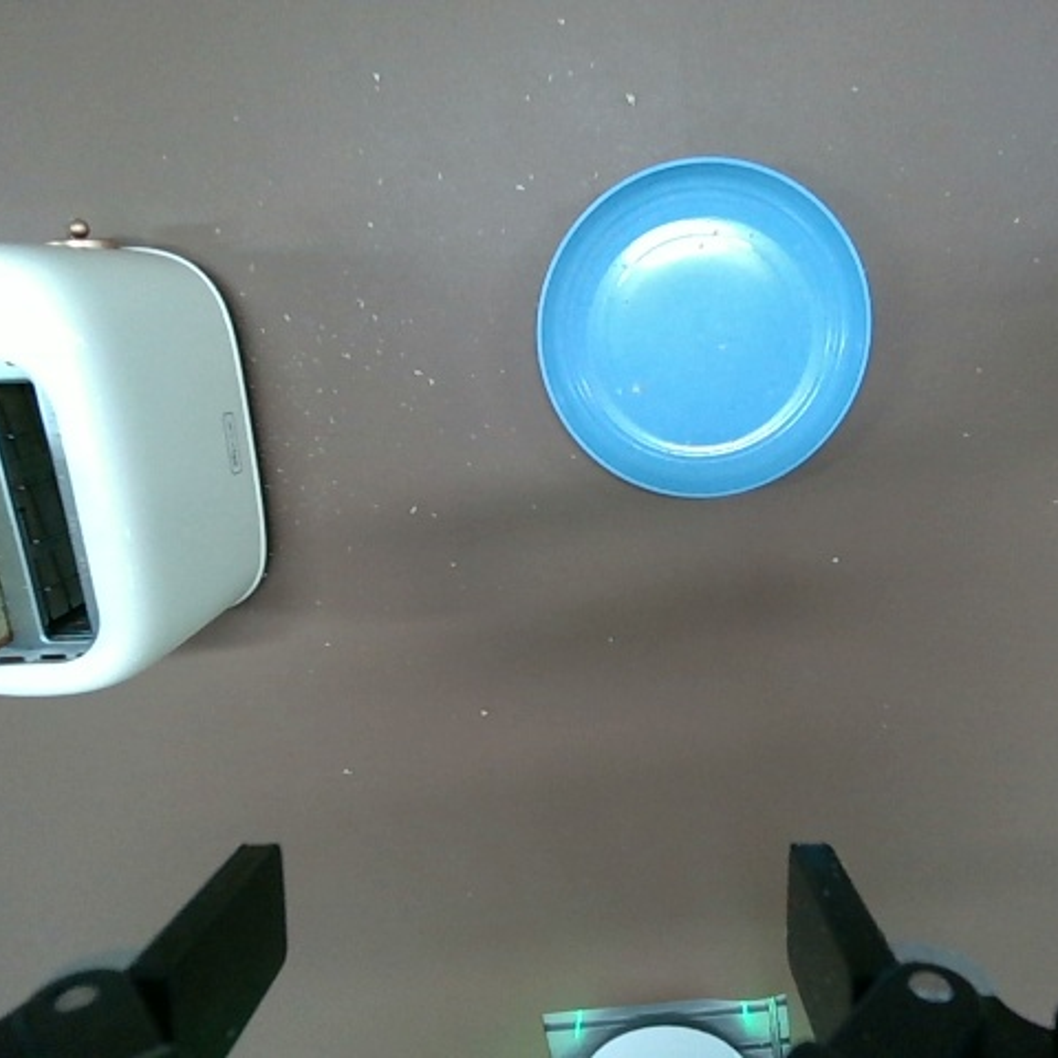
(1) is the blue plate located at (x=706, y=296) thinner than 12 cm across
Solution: no
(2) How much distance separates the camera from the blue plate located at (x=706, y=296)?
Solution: 51.9 cm
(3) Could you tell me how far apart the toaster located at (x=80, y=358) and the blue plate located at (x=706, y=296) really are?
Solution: 33.7 cm
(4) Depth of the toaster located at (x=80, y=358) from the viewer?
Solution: 39.1 cm
